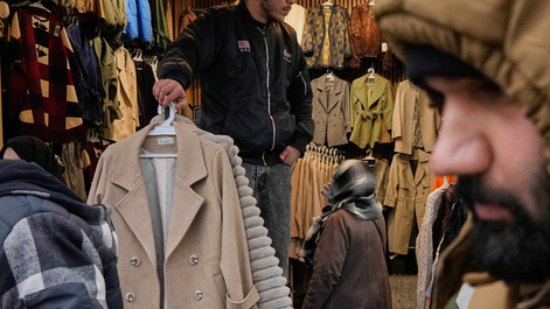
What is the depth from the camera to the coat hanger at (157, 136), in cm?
300.0
